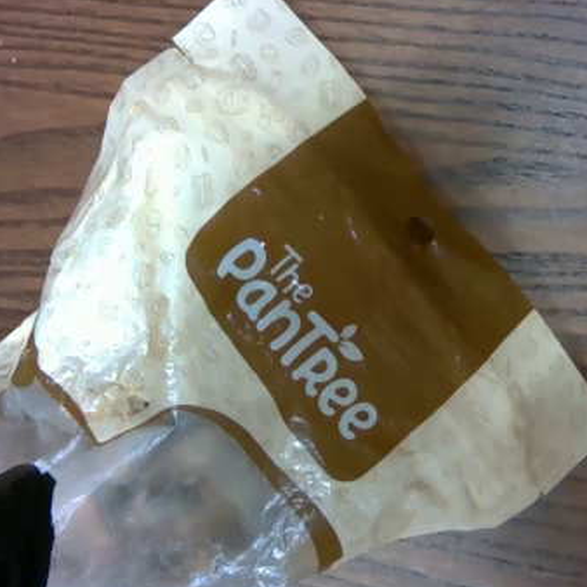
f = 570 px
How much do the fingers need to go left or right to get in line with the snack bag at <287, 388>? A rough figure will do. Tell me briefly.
Roughly 15 millimetres left.
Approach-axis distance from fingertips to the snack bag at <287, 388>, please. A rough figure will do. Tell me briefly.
42 millimetres.
